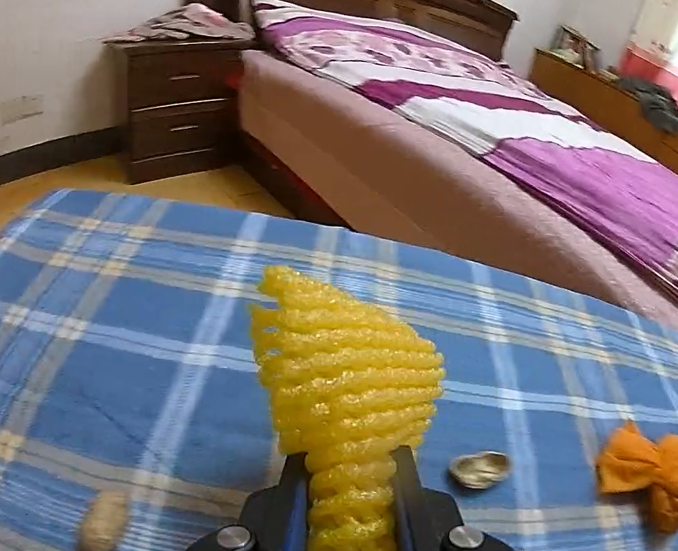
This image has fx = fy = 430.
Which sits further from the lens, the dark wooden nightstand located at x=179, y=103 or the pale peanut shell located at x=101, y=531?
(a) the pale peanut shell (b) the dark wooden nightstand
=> (b)
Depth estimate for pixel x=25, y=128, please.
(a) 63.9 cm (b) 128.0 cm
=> (b)
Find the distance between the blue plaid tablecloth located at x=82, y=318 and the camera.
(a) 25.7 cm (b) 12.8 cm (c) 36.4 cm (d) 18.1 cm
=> (d)
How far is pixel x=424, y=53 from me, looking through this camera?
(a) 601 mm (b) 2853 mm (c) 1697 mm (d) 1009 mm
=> (c)
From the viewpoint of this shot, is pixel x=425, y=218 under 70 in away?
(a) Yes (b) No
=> (a)
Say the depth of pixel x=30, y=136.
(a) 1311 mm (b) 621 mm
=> (a)
